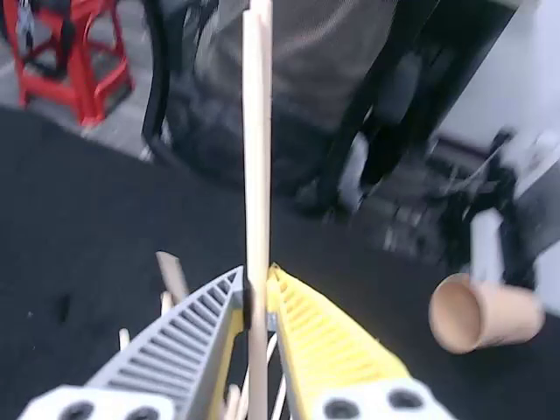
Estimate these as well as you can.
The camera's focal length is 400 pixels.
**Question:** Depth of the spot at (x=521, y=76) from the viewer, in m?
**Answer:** 1.309 m.

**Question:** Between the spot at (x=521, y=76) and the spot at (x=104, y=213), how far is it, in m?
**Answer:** 1.393 m.

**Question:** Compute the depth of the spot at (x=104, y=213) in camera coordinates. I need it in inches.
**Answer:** 18.0 in.

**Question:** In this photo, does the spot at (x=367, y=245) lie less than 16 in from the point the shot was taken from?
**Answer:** No.

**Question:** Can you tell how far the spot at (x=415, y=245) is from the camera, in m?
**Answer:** 1.495 m.

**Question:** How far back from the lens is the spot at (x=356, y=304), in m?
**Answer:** 0.452 m.

